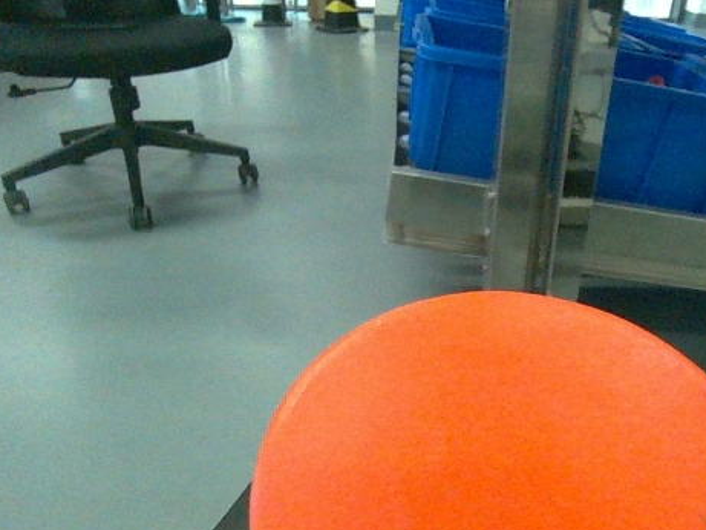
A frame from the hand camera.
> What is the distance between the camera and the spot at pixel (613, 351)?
About 67 mm
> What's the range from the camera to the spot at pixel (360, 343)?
About 72 mm
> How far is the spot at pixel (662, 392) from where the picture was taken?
About 64 mm
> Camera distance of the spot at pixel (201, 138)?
About 1805 mm
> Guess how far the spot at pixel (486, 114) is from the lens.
About 794 mm
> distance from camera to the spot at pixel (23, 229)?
About 1590 mm
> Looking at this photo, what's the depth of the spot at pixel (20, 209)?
About 1678 mm
